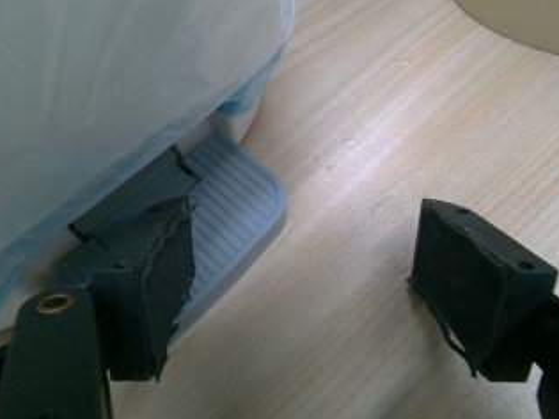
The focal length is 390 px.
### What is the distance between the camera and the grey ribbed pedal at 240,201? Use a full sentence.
The range from the camera to the grey ribbed pedal at 240,201 is 11.7 cm.

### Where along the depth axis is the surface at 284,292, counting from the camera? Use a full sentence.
From the viewpoint of this photo, the surface at 284,292 is 11.0 cm away.

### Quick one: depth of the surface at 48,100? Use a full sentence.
The camera sees the surface at 48,100 at a depth of 5.9 cm.

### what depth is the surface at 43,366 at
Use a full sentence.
Measured from the camera, the surface at 43,366 is 4.5 cm away.

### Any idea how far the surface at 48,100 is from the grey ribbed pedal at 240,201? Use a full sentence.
The estimated distance from the grey ribbed pedal at 240,201 to the surface at 48,100 is 6.4 cm.

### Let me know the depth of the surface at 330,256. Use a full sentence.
The picture puts the surface at 330,256 at a depth of 11.3 cm.

